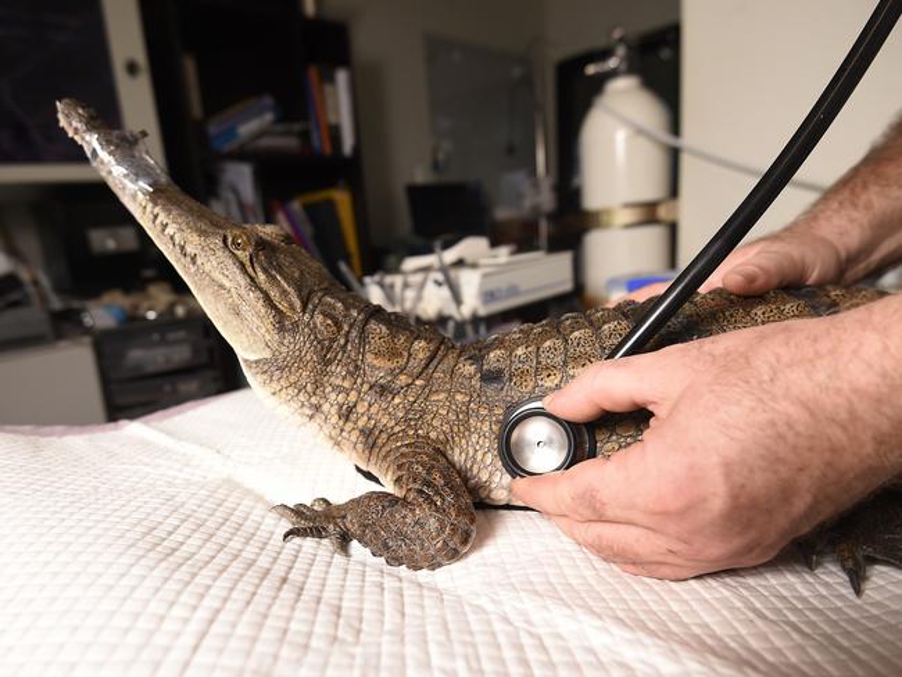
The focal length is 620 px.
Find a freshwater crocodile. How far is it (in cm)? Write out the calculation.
Position in the image: (411, 371)
Edge pixels: (64, 128), (897, 544)
Size in the image = √((897 - 64)² + (544 - 128)²) = 931 px
Physical size ≈ 49.5 cm
Depth = focal length · physical size / size in the image = 620 · 49.5 / 931 = 33.0 cm
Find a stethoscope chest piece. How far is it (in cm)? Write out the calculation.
Position in the image: (541, 440)
Edge pixels: (500, 437), (594, 446)
Size in the image = √((594 - 500)² + (446 - 437)²) = 94 px
Physical size ≈ 4.2 cm
Depth = focal length · physical size / size in the image = 620 · 4.2 / 94 = 27.7 cm
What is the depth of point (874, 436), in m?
0.20
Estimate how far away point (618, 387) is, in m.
0.24
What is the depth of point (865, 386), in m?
0.20
